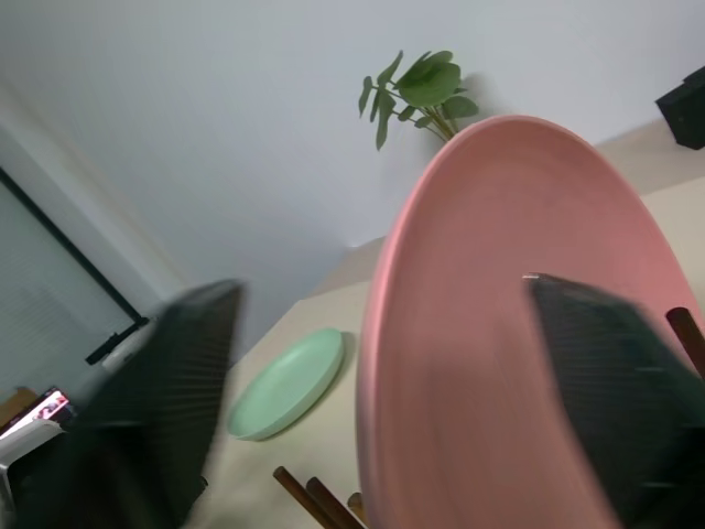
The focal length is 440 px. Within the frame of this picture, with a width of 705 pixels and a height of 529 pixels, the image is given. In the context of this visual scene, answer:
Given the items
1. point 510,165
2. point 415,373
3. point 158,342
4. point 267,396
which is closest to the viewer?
point 158,342

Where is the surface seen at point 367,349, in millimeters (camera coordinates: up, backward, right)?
(-17, -89, 4)

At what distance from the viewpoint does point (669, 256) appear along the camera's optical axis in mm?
184

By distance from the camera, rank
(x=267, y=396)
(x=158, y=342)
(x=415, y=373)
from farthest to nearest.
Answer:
(x=267, y=396), (x=415, y=373), (x=158, y=342)

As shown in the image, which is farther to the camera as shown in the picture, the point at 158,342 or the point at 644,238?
the point at 644,238

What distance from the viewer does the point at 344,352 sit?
1.851 ft

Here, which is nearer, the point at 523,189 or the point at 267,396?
the point at 523,189

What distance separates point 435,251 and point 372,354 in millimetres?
44

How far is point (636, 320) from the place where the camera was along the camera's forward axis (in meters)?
0.072

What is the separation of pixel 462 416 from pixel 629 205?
13.0 centimetres

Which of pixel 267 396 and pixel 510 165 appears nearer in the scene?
pixel 510 165

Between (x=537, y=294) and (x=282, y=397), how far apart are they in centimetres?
52.9

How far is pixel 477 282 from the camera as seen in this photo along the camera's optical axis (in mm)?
127

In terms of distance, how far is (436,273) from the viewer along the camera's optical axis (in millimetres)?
119

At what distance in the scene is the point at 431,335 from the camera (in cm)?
11.3

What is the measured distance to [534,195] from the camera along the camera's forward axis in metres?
0.161

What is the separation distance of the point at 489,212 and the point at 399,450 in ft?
0.275

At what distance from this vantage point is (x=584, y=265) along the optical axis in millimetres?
168

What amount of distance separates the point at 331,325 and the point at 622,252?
21.97 inches

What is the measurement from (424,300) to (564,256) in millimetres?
79

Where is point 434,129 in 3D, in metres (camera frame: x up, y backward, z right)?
(0.231, -0.737, 0.149)

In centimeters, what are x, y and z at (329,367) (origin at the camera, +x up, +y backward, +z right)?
(-12.4, -52.8, -2.1)

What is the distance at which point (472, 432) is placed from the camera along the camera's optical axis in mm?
110
